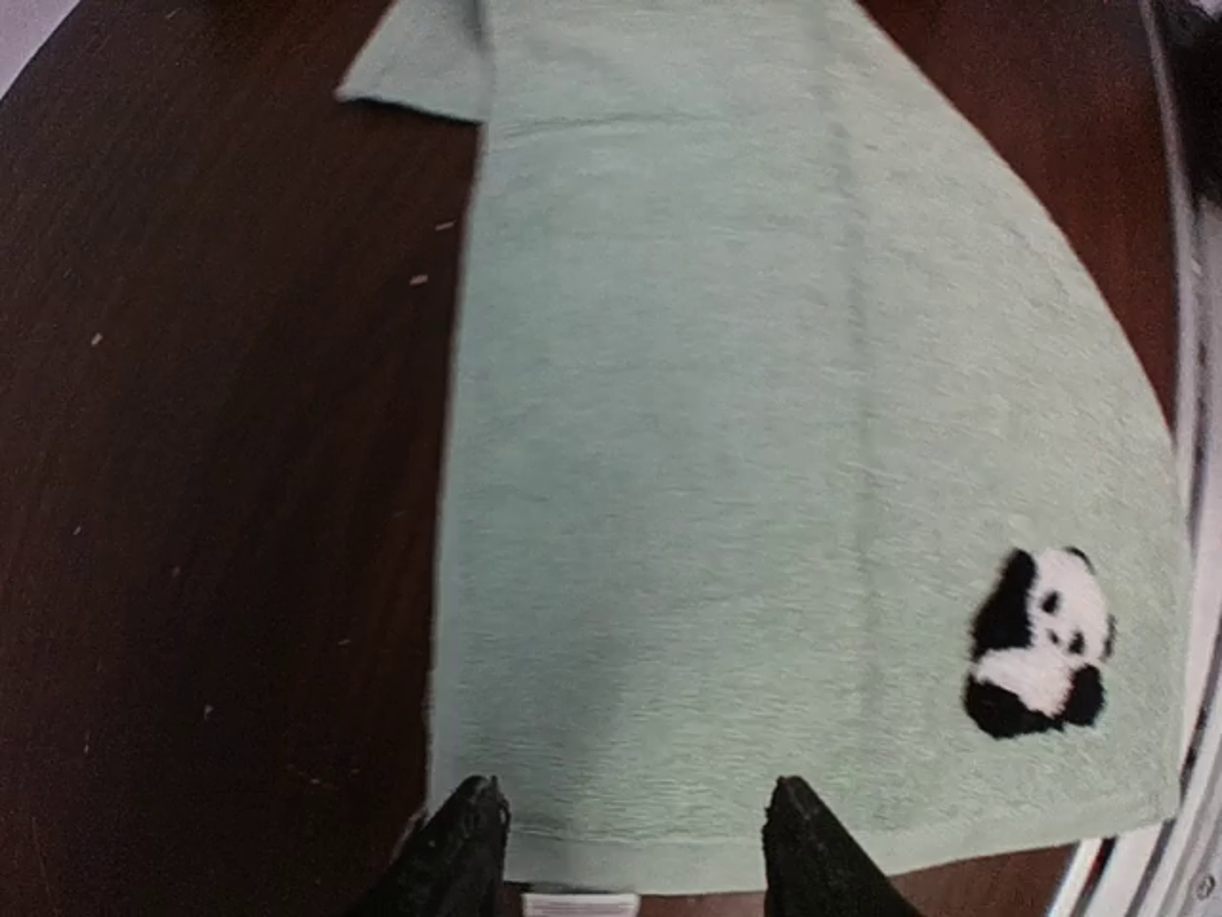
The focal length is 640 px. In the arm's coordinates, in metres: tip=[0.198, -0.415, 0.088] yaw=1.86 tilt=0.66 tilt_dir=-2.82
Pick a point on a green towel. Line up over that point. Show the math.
Green towel: at (808, 501)
Going straight down, the gripper lands at: (639, 736)
Gap right in the picture ≈ 0.049 m
Gap up in the picture ≈ 0.066 m
Picture right, in the arm's axes = (cos(yaw), sin(yaw)) = (cos(1.86), sin(1.86)) = (-0.285, 0.958)
Picture up, in the arm's axes = (-sin(yaw), cos(yaw)) = (-0.958, -0.285)
Move = gap right × picture right + gap up × picture up = 0.049 × (-0.285, 0.958) + 0.066 × (-0.958, -0.285) = (-0.077, 0.028) m
Goal = tip + move = (0.198, -0.415) + (-0.077, 0.028) = (0.121, -0.387) m
Length of the move = √((-0.077)² + 0.028²) = 0.082 m
Lined up before the move (within 0.02 m)? 0.082 ≥ 0.02, so no
